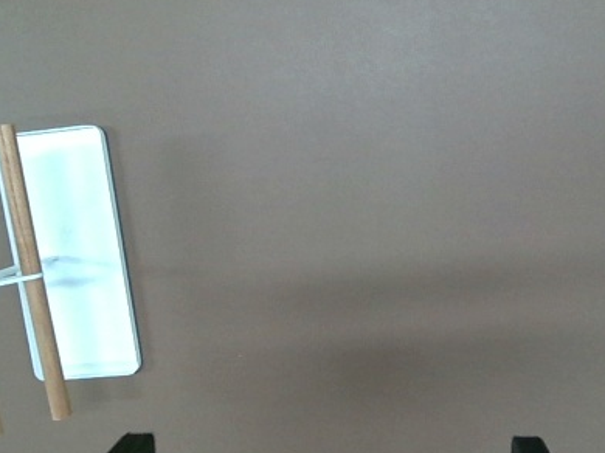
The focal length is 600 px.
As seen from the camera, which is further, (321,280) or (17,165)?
(321,280)

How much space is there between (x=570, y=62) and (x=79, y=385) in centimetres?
55.0

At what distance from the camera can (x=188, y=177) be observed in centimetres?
56.4

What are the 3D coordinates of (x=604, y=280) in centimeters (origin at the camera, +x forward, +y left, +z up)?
(50.9, -26.9, -4.8)

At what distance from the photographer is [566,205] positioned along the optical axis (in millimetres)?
505

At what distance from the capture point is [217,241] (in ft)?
1.868

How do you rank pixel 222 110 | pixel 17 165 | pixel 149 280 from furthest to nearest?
pixel 149 280 > pixel 222 110 > pixel 17 165

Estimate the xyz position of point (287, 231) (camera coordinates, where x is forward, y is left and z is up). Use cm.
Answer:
(55.5, 1.2, -0.5)

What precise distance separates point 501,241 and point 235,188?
245 mm

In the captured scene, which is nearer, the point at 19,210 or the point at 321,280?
the point at 19,210

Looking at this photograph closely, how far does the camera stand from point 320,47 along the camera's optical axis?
0.523 m

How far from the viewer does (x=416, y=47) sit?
1.665 feet

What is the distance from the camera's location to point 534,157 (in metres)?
0.504

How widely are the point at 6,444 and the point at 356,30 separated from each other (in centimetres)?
53.5

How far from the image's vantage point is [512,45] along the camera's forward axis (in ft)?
1.615

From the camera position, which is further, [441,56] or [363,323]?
[363,323]

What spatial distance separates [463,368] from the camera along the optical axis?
0.546 m

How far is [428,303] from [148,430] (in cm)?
30.5

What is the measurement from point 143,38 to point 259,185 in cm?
16.6

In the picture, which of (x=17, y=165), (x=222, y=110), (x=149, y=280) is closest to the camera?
(x=17, y=165)

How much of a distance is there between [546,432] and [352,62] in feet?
1.259

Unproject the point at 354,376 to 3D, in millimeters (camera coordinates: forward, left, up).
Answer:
(566, -50, -141)

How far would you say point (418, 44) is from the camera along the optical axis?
50.7 cm
